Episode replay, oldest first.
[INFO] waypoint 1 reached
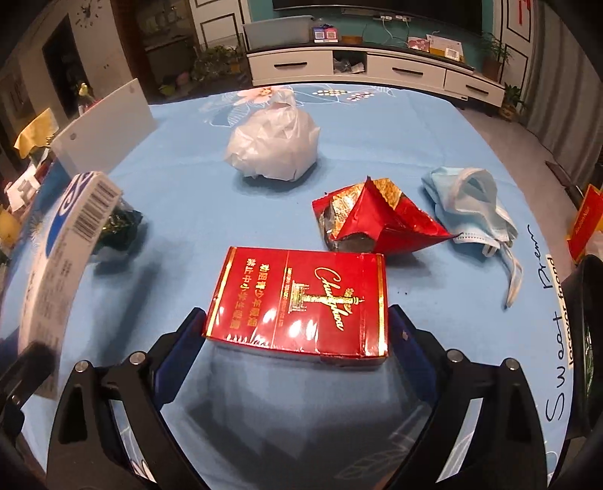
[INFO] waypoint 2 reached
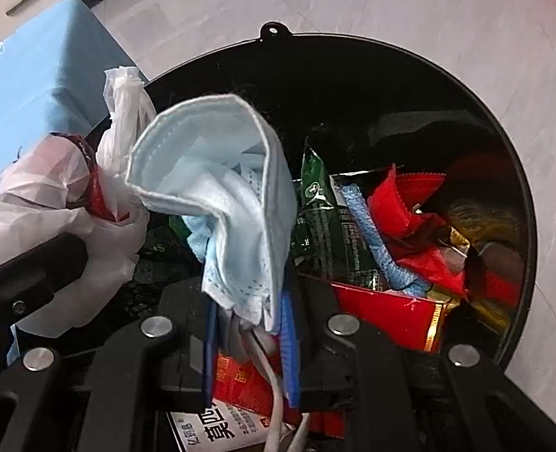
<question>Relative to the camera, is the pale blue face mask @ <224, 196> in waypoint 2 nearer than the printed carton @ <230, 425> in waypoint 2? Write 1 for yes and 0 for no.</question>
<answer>1</answer>
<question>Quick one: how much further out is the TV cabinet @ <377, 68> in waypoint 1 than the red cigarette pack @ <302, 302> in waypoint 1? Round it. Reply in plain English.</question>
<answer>With the red cigarette pack @ <302, 302> in waypoint 1 set to zero depth, the TV cabinet @ <377, 68> in waypoint 1 sits at 110 cm.</answer>
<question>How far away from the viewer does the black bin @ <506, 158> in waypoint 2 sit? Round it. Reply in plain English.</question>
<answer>Relative to the camera, the black bin @ <506, 158> in waypoint 2 sits at a depth of 12 cm.</answer>
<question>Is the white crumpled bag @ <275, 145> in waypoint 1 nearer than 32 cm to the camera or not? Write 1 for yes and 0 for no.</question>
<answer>1</answer>
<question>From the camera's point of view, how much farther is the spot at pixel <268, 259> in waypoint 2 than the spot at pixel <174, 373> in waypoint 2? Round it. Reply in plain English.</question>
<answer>Taking the spot at pixel <174, 373> in waypoint 2 as the reference, the spot at pixel <268, 259> in waypoint 2 is farther away by 2 cm.</answer>
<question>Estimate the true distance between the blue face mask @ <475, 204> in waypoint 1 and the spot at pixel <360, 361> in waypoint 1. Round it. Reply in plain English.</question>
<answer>The vector from the blue face mask @ <475, 204> in waypoint 1 to the spot at pixel <360, 361> in waypoint 1 has a length of 12 cm.</answer>
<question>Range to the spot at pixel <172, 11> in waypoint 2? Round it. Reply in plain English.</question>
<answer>The spot at pixel <172, 11> in waypoint 2 lies at roughly 119 cm from the camera.</answer>
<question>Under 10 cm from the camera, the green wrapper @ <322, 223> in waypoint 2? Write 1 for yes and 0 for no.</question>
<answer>0</answer>
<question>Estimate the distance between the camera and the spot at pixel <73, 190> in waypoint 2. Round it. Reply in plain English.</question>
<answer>The spot at pixel <73, 190> in waypoint 2 lies at roughly 12 cm from the camera.</answer>
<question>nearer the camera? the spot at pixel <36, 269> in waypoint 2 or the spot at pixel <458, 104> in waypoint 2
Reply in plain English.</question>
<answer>Between the spot at pixel <36, 269> in waypoint 2 and the spot at pixel <458, 104> in waypoint 2, the one closer to the camera is the spot at pixel <36, 269> in waypoint 2.</answer>
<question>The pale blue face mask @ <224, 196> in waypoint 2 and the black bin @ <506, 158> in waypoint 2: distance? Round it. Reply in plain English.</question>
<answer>The direct distance between the pale blue face mask @ <224, 196> in waypoint 2 and the black bin @ <506, 158> in waypoint 2 works out to 10 cm.</answer>
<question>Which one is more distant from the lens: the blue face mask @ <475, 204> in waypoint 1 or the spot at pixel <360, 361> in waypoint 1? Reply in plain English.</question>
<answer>Between the blue face mask @ <475, 204> in waypoint 1 and the spot at pixel <360, 361> in waypoint 1, the more distant from the lens is the blue face mask @ <475, 204> in waypoint 1.</answer>
